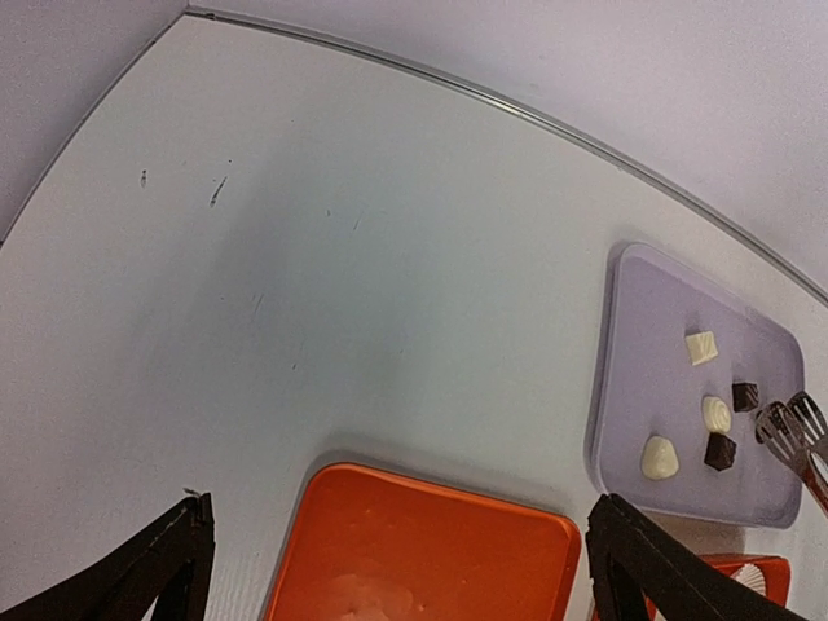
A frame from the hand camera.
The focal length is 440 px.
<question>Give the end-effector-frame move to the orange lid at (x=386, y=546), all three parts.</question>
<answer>0.009 meters left; 0.143 meters down; 0.089 meters forward</answer>
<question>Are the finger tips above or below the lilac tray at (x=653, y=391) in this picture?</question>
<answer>below</answer>
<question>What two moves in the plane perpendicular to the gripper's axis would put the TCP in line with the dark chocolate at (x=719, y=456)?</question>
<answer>0.270 meters right; 0.153 meters down</answer>
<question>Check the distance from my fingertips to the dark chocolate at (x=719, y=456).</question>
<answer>0.343 meters</answer>
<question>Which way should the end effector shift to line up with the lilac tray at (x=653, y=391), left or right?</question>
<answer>right</answer>
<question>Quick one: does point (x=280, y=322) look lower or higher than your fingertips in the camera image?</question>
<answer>higher</answer>
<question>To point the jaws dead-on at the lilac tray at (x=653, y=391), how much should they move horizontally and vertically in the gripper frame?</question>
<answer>0.202 meters right; 0.108 meters down</answer>
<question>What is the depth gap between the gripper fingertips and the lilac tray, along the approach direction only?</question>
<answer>0.188 meters</answer>
